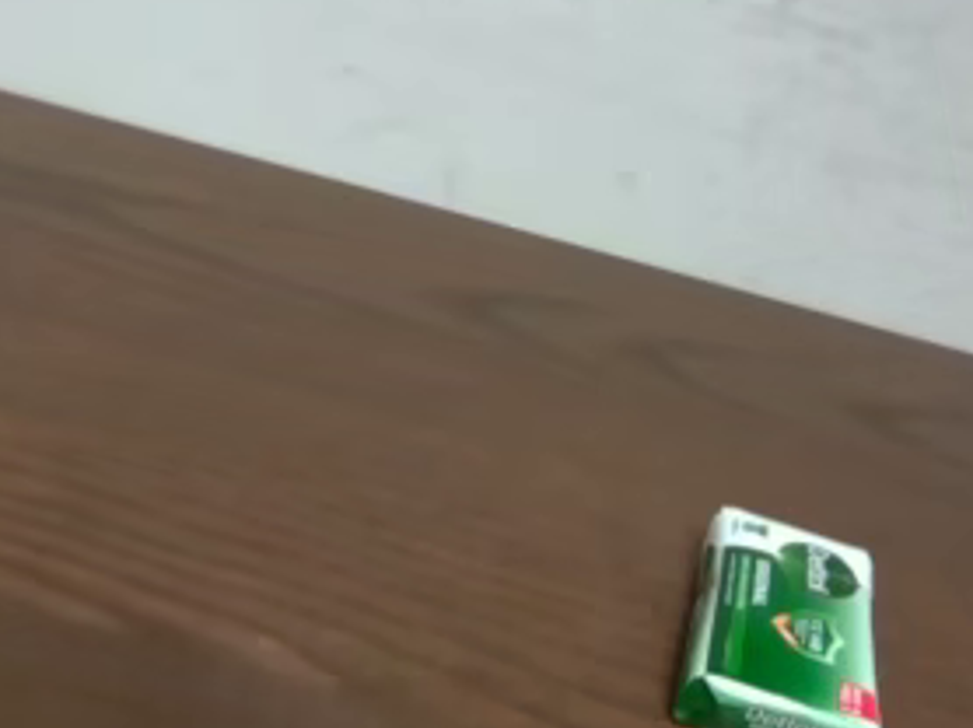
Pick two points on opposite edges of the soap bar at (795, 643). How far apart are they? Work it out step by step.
Physical span ≈ 5.5 cm
Edge pixels: (695, 621), (872, 661)
Span in the image = √((872 - 695)² + (661 - 621)²) = 181 px
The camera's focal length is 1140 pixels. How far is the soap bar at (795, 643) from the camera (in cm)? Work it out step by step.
Depth = focal length × physical span / span in the image = 1140 × 5.5 / 181 = 34.6 cm
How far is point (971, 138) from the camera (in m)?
0.567
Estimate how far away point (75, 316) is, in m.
0.449
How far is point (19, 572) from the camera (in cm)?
33.1
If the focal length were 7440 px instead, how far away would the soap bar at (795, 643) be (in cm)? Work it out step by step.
Depth = focal length × physical span / span in the image = 7440 × 5.5 / 181 = 226.1 cm
